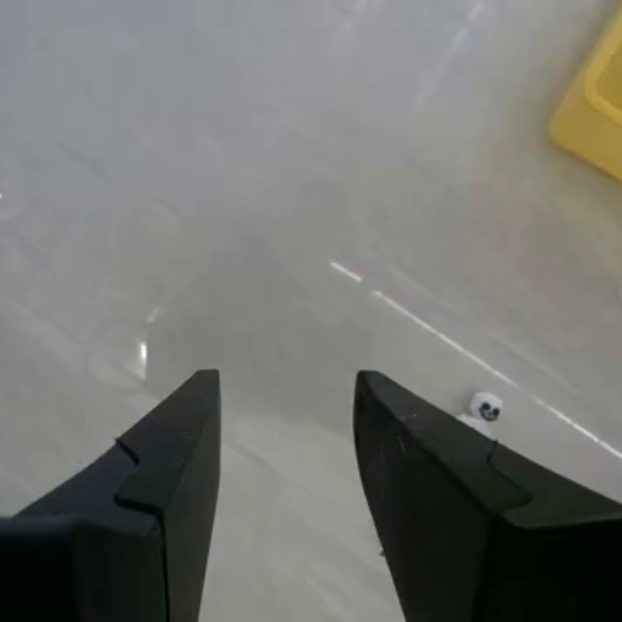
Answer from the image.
What is the remaining forward travel for the fingers to reach the lone eyeball @ (x=484, y=410)?
(a) 12.1 cm (b) 7.5 cm (c) 19.5 cm (d) 31.5 cm
a
Test item: indicate whether the lone eyeball @ (x=484, y=410) is located left or right of the gripper.
(a) right (b) left
a
